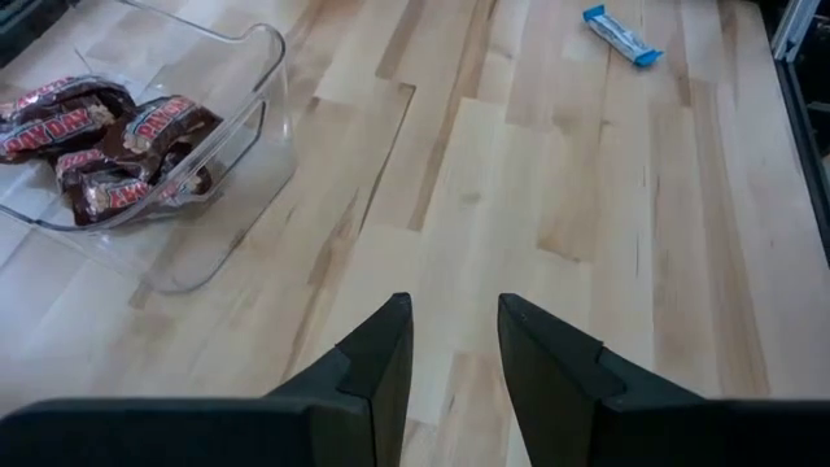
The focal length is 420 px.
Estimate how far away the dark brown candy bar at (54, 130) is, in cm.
29.2
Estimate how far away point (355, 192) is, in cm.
33.5
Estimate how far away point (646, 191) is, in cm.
35.5
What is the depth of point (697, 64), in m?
0.449
